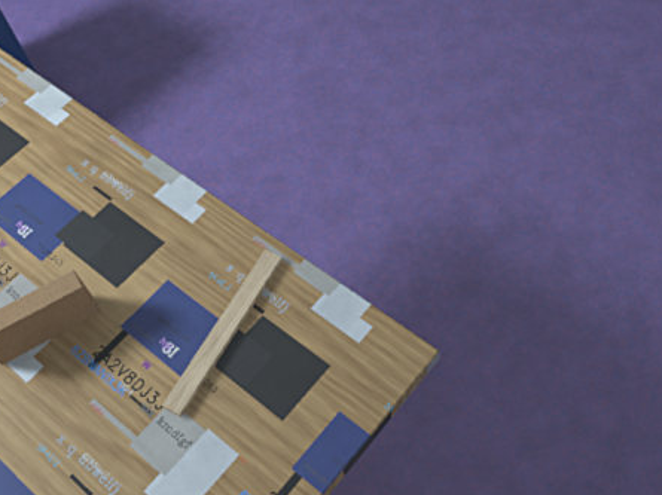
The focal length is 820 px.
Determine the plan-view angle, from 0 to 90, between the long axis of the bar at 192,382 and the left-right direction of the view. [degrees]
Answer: 61
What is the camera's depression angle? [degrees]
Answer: 58
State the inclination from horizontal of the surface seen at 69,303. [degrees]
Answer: 89
